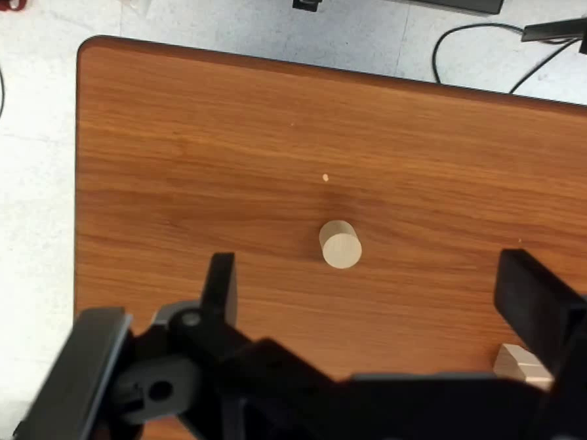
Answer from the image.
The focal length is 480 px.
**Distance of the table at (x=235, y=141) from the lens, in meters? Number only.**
0.373

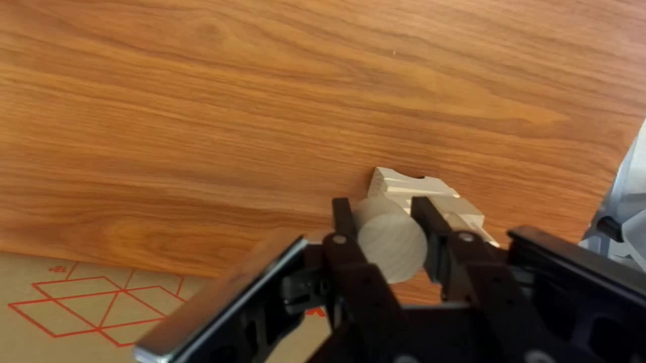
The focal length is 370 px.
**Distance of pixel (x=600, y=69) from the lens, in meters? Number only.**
0.317

